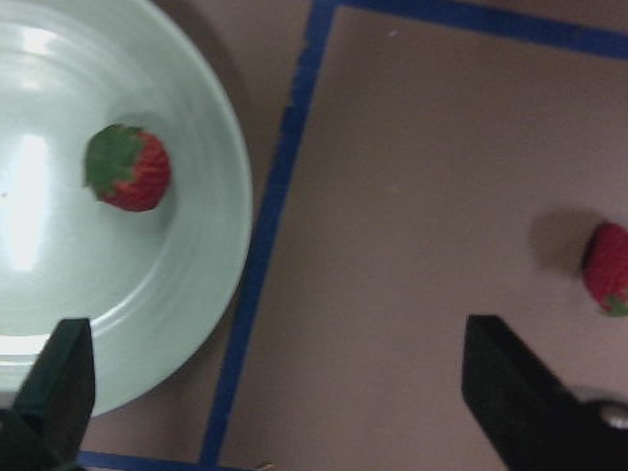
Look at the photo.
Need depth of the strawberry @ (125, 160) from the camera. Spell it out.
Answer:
twenty-two centimetres
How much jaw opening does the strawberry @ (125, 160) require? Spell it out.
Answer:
three centimetres
